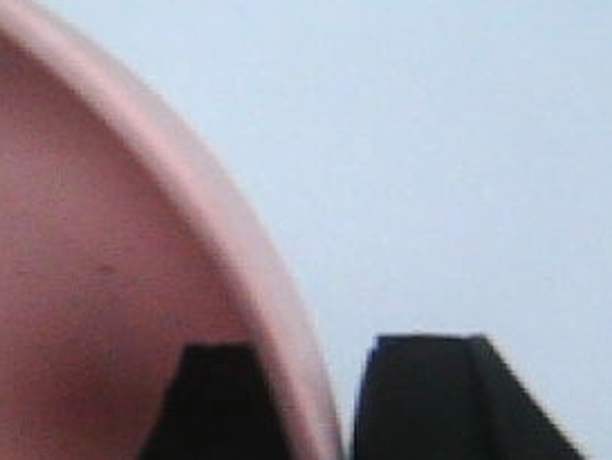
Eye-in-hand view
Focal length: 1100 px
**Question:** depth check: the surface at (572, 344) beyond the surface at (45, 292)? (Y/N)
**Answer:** Y

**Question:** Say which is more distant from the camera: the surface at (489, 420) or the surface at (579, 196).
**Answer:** surface at (579, 196)

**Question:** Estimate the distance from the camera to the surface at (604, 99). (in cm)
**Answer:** 40.6

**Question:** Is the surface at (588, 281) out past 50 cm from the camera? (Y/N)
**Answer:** N

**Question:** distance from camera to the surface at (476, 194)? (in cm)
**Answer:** 39.0

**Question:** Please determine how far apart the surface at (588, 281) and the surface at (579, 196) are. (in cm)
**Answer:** 3.5

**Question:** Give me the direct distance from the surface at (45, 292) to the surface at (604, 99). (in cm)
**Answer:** 30.1

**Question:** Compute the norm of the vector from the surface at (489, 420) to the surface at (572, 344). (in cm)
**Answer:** 26.3

